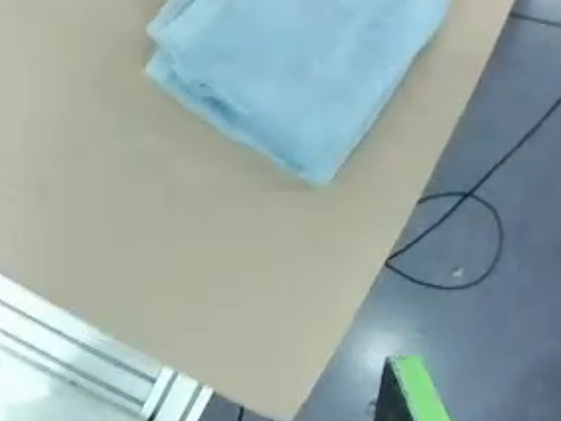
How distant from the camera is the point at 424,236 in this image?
1540 mm

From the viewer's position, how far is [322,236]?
0.61m

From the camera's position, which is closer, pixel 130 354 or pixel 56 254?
pixel 56 254

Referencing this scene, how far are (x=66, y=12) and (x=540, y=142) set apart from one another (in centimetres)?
121.5

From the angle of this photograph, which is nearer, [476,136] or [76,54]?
[76,54]

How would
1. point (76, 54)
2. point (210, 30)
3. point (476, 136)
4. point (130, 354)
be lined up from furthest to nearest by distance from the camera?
point (476, 136) > point (130, 354) > point (76, 54) > point (210, 30)

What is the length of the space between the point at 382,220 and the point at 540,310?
1105 mm

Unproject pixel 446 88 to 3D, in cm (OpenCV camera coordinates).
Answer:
(14.3, -10.2, 60.3)

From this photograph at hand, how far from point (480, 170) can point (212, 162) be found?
1054 millimetres

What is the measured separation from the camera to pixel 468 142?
152.3 cm

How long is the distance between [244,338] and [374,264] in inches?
5.00

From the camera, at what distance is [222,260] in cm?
60.7

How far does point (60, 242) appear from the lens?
0.60 m

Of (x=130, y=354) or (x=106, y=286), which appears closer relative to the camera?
(x=106, y=286)

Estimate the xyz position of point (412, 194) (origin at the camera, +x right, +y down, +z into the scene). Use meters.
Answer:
(0.112, -0.013, 0.610)

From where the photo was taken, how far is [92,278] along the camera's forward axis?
0.60 m

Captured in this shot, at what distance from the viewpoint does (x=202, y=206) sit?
1.972ft

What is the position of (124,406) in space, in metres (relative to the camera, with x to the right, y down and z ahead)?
(-0.165, 0.215, 0.758)

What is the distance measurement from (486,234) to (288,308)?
1032 mm

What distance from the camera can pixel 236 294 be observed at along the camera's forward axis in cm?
61.1

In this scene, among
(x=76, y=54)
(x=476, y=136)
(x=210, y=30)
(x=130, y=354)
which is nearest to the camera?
(x=210, y=30)

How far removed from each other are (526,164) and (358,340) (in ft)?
1.73

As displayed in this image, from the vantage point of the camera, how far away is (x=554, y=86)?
1516mm
